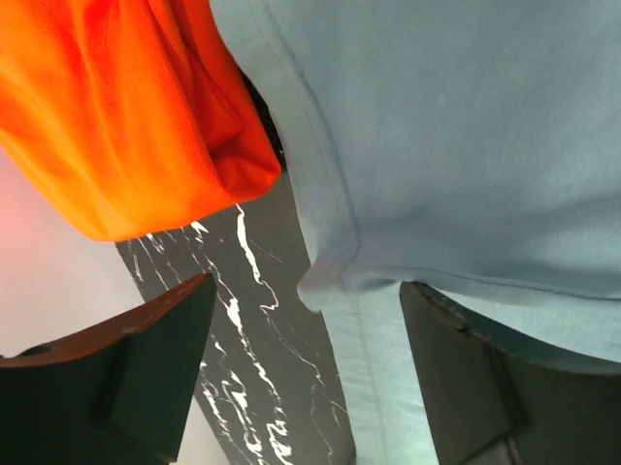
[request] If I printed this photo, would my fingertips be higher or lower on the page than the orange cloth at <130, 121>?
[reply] lower
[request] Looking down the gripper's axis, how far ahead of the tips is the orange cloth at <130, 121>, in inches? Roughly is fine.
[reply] 2
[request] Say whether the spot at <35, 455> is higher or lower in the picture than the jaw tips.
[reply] lower
